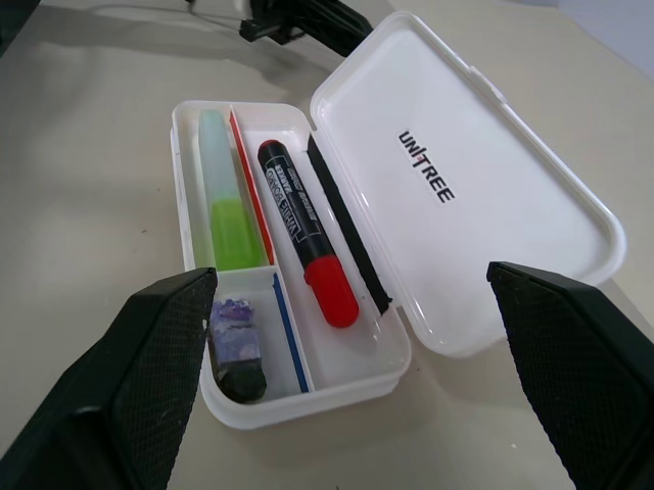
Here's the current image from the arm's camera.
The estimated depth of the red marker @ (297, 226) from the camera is 0.210 meters.
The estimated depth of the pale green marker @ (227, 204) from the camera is 0.212 meters.
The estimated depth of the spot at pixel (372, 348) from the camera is 0.186 meters.
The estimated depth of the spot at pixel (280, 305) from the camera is 0.188 meters.
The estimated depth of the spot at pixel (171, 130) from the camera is 0.248 meters.
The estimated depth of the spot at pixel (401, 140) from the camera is 0.217 meters.
